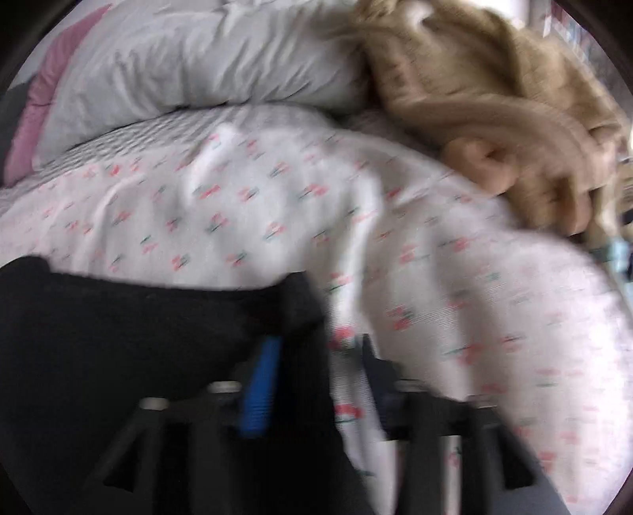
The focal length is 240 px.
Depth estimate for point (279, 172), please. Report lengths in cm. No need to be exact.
Depth: 20 cm.
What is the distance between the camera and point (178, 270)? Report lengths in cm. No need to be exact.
Looks like 14 cm.
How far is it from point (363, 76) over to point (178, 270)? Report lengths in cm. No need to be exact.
I get 44 cm.
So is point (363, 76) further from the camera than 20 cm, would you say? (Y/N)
Y
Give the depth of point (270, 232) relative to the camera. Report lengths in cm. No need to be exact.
Roughly 17 cm.
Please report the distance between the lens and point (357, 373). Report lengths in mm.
Estimated at 116 mm.
